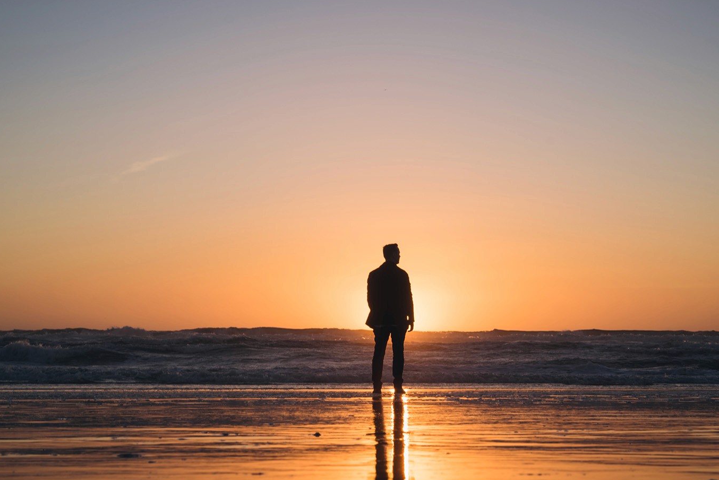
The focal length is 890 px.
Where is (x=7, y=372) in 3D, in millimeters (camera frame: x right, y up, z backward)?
(-6554, -2474, -16700)

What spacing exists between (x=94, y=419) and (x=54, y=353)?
18.2 metres

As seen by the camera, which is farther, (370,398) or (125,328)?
(125,328)

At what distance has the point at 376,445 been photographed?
224 inches

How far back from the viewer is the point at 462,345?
30349mm

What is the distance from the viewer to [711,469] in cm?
462

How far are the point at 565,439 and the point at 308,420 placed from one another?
2.53 metres

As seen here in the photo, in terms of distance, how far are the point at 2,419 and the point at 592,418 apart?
5.21m

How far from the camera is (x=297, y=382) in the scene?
654 inches

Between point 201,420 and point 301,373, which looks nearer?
point 201,420

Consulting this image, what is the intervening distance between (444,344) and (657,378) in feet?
46.2

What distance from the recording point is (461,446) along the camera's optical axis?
5.67 m

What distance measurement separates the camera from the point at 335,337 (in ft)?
154

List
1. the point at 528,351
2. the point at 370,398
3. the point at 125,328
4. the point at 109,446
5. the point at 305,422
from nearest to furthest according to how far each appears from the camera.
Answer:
the point at 109,446
the point at 305,422
the point at 370,398
the point at 528,351
the point at 125,328

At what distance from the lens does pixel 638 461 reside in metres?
4.95

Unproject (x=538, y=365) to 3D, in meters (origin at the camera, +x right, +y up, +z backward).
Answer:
(4.13, -2.90, -20.40)

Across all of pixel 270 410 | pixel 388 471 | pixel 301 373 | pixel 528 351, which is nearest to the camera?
pixel 388 471

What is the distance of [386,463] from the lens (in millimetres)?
4785

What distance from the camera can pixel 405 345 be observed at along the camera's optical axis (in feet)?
108

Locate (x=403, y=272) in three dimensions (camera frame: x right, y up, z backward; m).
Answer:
(0.65, -0.48, -13.10)

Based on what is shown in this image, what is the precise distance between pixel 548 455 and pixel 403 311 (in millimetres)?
7705

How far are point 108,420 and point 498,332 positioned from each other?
52.7m

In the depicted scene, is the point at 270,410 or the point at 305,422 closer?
the point at 305,422
